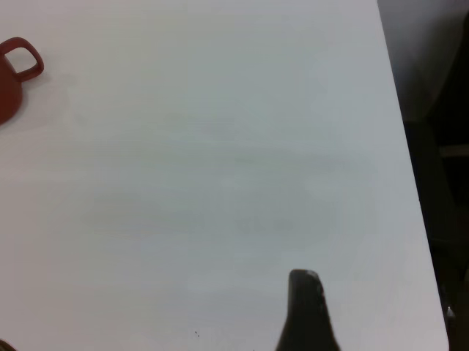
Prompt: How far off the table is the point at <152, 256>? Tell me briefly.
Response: It's 0.0 cm up.

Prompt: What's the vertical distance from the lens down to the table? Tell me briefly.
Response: The camera is at 46.0 cm.

